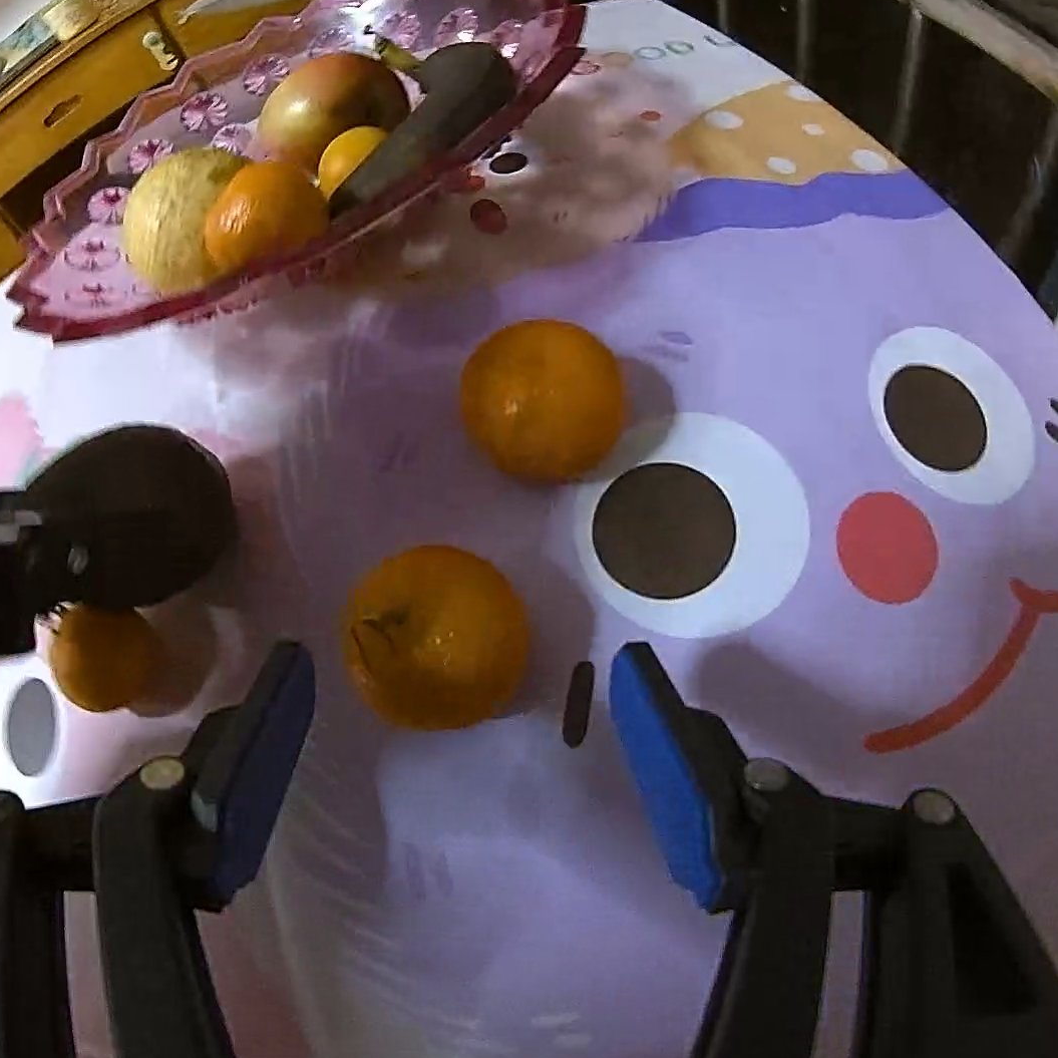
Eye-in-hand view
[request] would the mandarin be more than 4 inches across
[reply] No
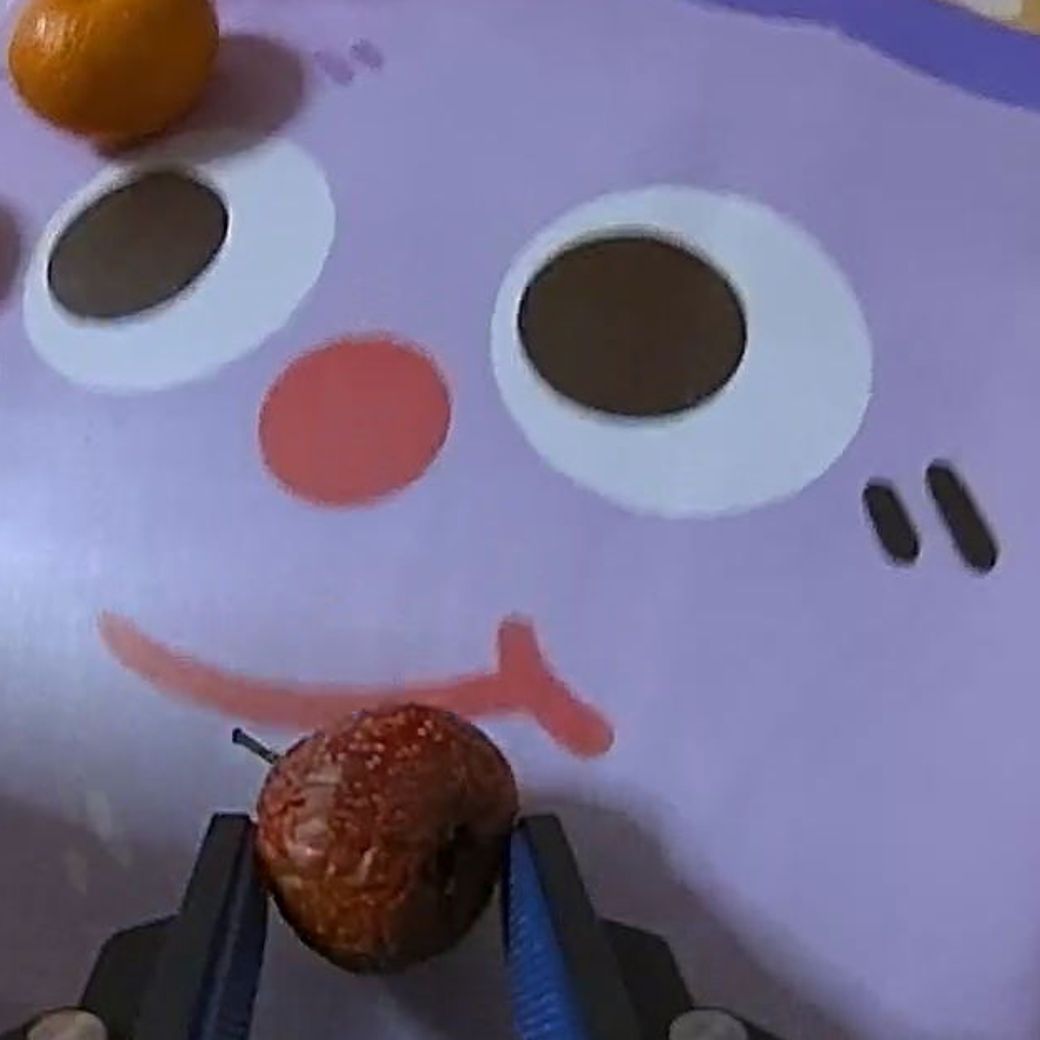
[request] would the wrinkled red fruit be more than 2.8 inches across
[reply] No
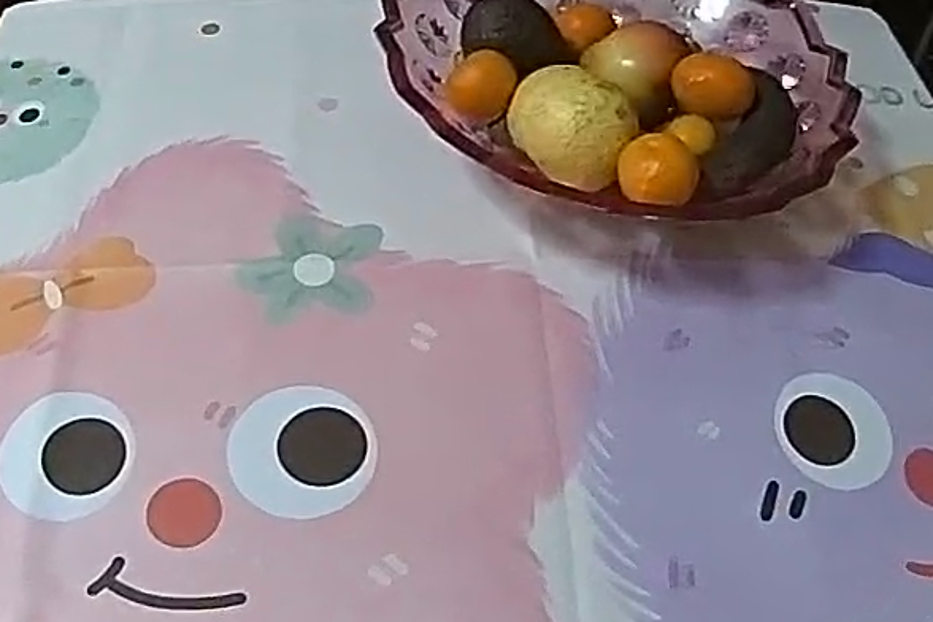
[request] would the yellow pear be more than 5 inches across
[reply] No
